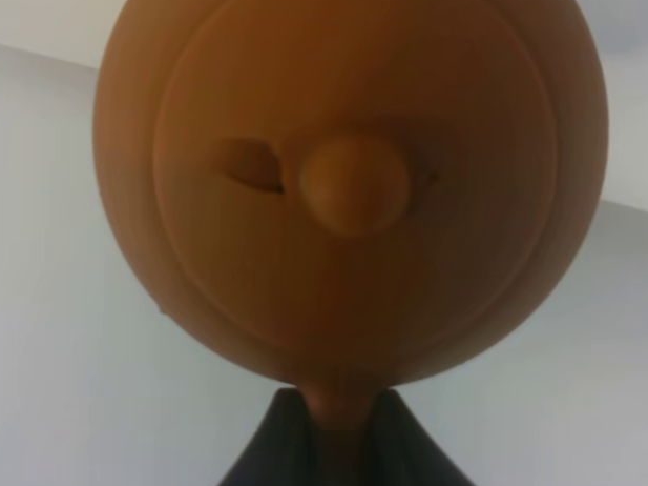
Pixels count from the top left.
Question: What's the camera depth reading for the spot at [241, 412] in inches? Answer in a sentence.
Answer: Seen from the camera, the spot at [241, 412] lies at a depth of 14.6 in.

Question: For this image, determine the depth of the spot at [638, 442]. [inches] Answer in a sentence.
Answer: The camera is separated from the spot at [638, 442] by 13.1 in.

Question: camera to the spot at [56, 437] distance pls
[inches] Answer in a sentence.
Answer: The range from the camera to the spot at [56, 437] is 14.9 in.

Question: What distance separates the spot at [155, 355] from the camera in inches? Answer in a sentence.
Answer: The spot at [155, 355] lies at roughly 14.4 in from the camera.

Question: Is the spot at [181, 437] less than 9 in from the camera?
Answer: no

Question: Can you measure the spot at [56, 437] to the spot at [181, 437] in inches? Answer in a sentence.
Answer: The straight-line distance between the spot at [56, 437] and the spot at [181, 437] is 2.9 in.

